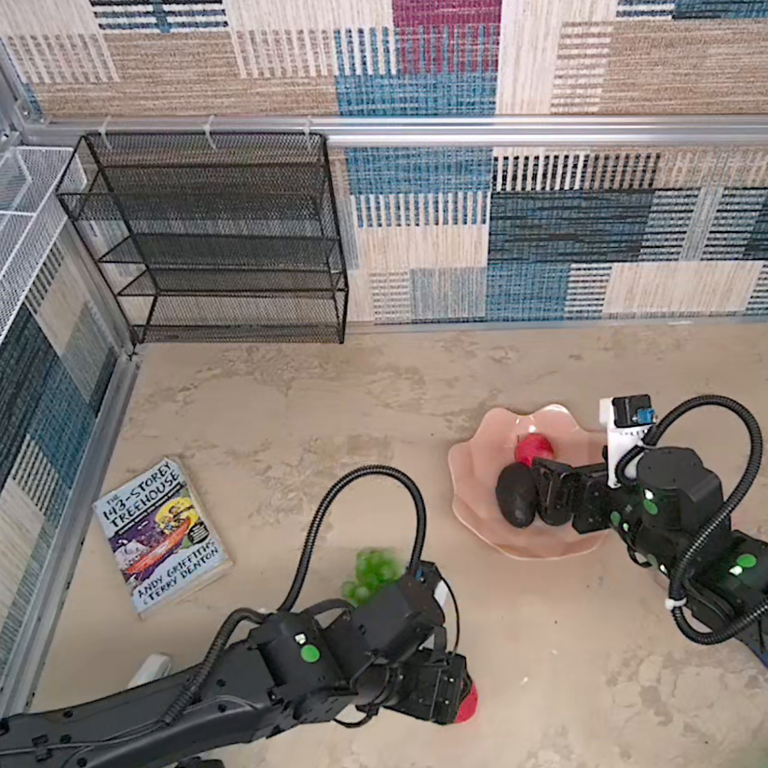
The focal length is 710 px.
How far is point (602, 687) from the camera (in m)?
0.854
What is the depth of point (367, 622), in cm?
60.6
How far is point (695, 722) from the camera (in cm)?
82.6
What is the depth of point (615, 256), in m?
1.178
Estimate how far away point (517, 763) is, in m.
0.799
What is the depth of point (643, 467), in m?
0.625
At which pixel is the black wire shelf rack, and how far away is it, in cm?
(202, 238), 112.9 cm
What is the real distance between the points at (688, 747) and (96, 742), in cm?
63.9
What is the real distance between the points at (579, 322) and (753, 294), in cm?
30.2
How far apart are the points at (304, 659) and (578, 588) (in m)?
0.468
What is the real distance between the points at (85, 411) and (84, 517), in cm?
20.3
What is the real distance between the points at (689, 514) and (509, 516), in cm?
37.7
